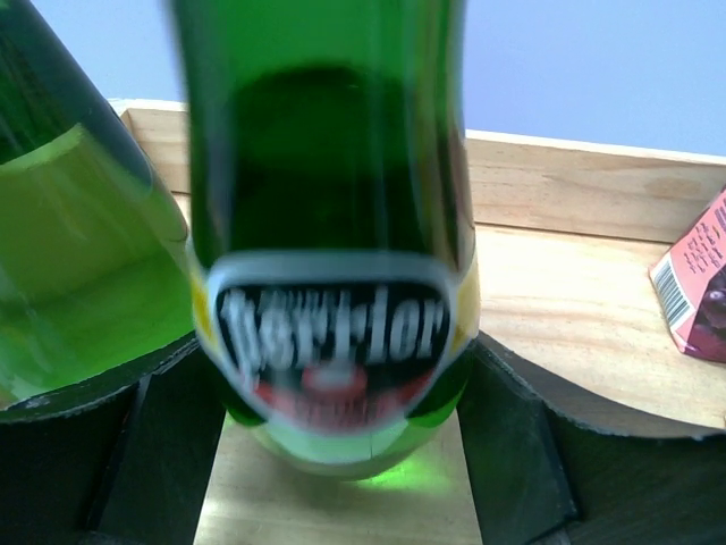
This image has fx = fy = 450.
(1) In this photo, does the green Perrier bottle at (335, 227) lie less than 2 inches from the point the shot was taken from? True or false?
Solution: False
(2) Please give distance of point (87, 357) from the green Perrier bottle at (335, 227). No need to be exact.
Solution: Best guess: 3 inches.
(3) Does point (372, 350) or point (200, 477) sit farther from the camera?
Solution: Farther: point (200, 477)
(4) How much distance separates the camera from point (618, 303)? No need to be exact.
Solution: About 9 inches.
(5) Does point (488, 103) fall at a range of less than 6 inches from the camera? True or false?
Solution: False
